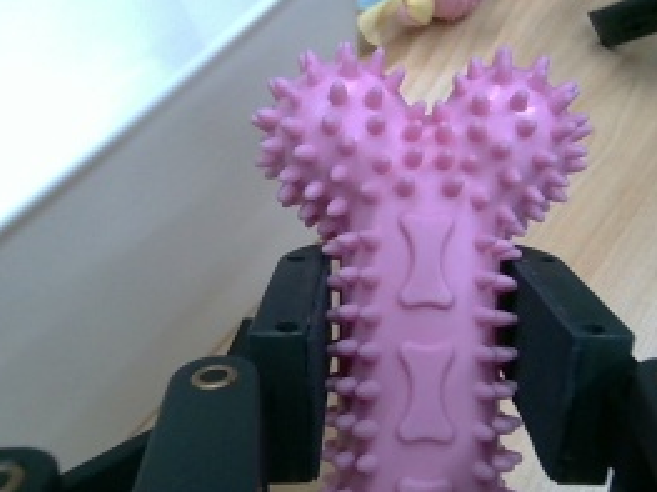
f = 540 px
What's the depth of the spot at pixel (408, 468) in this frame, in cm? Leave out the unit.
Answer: 7.5
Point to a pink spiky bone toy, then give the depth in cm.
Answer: (420, 320), 8.0cm
